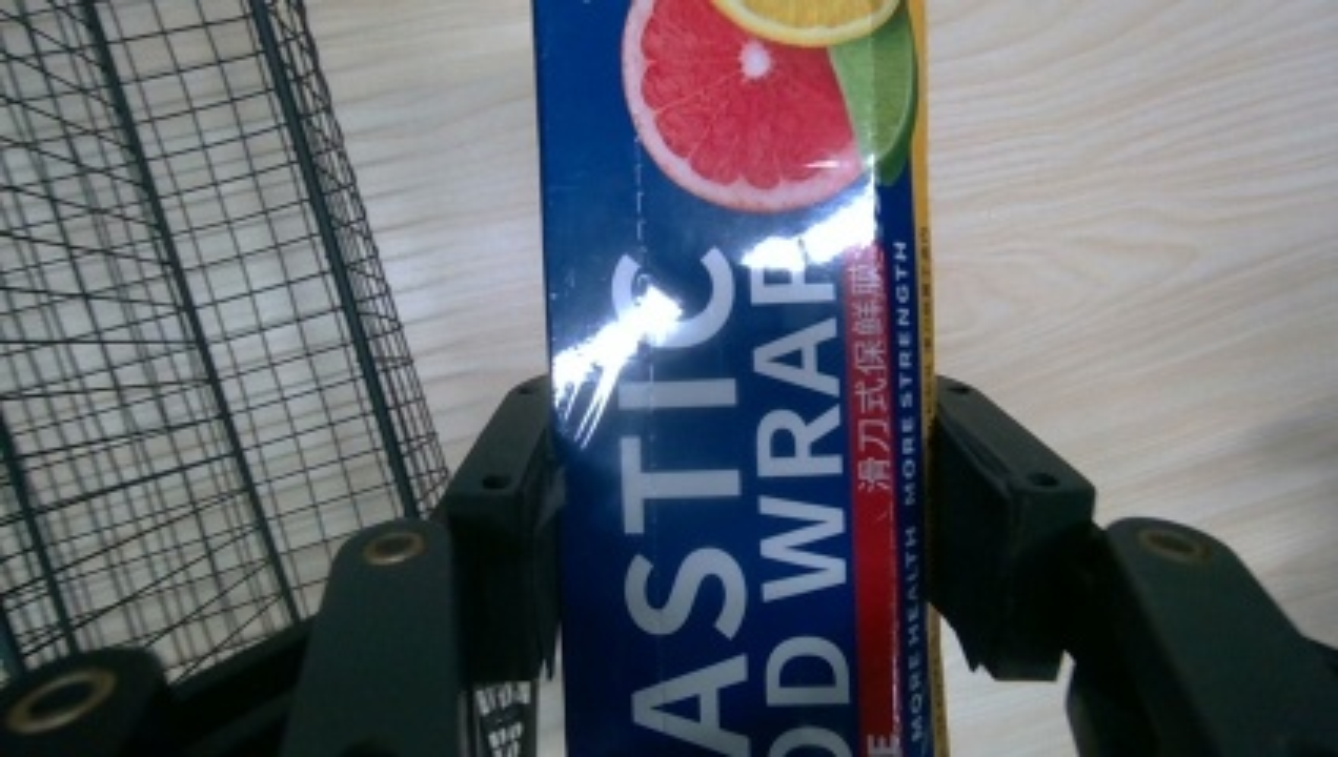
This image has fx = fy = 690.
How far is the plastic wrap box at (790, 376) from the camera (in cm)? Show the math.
Real span ≈ 4.7 cm
Edges: (553, 383), (932, 373)
Apparent span = √((932 − 553)² + (383 − 373)²) = 379 px
Distance = focal length × real span / apparent span = 690 × 4.7 / 379 = 8.6 cm
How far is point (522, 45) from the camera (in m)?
0.277
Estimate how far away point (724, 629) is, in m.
0.083
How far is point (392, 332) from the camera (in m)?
0.275
